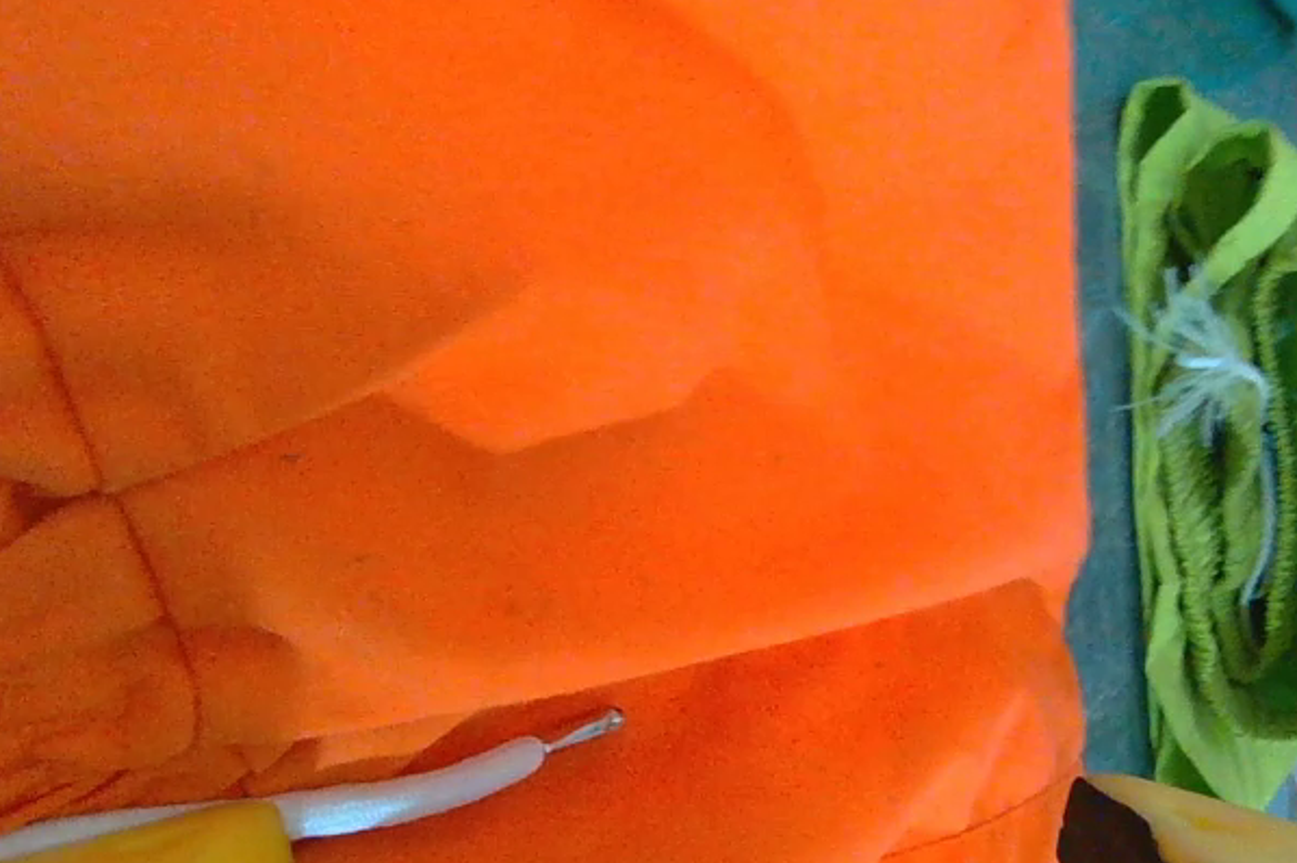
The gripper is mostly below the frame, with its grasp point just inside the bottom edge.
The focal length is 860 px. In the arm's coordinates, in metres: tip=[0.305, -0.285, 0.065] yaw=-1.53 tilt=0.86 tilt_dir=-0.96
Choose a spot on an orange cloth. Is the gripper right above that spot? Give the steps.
Orange cloth: at (480, 365)
Where the gripper would land: (521, 762)
Gap right in the image ≈ -0.006 m
Gap up in the image ≈ 0.052 m
Image right, in the arm's axes = (cos(yaw), sin(yaw)) = (cos(-1.53), sin(-1.53)) = (0.041, -0.999)
Image up, in the arm's axes = (-sin(yaw), cos(yaw)) = (0.999, 0.041)
Move = gap right × image right + gap up × image up = -0.006 × (0.041, -0.999) + 0.052 × (0.999, 0.041) = (0.052, 0.008) m
Goal = tip + move = (0.305, -0.285) + (0.052, 0.008) = (0.357, -0.277) m
Distance to move = √(0.052² + 0.008²) = 0.053 m
Lined up (within 0.02 m)? 0.053 ≥ 0.02, so no
